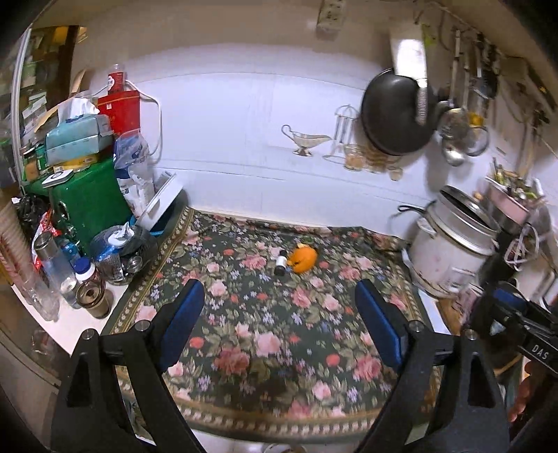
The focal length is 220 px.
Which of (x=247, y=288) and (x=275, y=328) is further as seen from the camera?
(x=247, y=288)

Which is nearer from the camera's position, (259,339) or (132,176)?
(259,339)

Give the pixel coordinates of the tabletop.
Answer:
(87, 314)

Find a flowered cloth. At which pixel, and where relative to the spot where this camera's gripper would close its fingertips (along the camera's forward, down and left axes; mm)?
[272, 335], offset (249, 179, 13)

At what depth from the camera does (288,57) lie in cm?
40.2

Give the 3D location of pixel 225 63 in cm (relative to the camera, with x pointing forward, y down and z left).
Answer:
(41.7, -40.5, 13.5)

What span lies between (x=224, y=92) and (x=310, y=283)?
529 millimetres

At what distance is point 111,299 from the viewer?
0.360 metres

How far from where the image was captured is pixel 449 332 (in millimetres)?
363

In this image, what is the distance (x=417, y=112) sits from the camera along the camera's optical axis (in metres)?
0.358

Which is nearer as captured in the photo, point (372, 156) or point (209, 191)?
point (372, 156)

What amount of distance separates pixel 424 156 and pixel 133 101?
34.03 inches

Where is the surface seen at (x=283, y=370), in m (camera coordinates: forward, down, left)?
(0.320, 0.258, -0.008)

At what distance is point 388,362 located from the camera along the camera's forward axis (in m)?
0.066

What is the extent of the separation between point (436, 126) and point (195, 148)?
0.658 m

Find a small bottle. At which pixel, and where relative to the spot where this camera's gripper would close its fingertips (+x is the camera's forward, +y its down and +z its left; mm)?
(281,264), offset (386, 60, -5)

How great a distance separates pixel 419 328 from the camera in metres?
0.067

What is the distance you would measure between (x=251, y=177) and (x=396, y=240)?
459mm

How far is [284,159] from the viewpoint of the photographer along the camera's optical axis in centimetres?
55.6

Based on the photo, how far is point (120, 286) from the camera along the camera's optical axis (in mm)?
399

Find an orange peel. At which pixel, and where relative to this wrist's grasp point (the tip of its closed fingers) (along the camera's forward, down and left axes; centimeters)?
(304, 259), offset (39.8, 5.0, -6.3)
